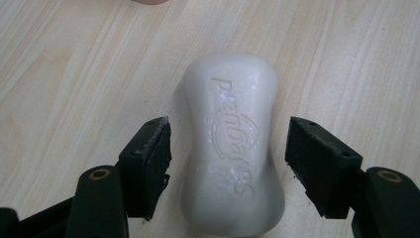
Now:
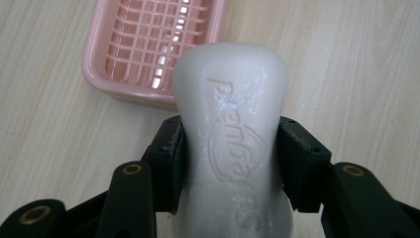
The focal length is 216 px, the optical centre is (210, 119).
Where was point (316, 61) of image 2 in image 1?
out of view
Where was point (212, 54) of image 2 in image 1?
moved
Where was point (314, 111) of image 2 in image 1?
[292, 12]
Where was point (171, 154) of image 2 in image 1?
on the gripper
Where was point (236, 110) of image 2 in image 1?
moved
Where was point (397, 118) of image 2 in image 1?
[389, 26]
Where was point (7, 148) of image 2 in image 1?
out of view
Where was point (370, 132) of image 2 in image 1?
[357, 38]
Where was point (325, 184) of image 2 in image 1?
on the gripper
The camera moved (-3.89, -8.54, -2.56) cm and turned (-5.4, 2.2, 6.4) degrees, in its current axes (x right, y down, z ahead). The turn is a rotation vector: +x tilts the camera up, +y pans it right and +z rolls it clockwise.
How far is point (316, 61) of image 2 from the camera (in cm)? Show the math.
Same point in image 1: out of view, so can't triangulate
Estimated depth ≈ 16.8 cm
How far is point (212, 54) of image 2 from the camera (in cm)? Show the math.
Same point in image 1: it moved, so can't triangulate
Estimated depth ≈ 7.9 cm
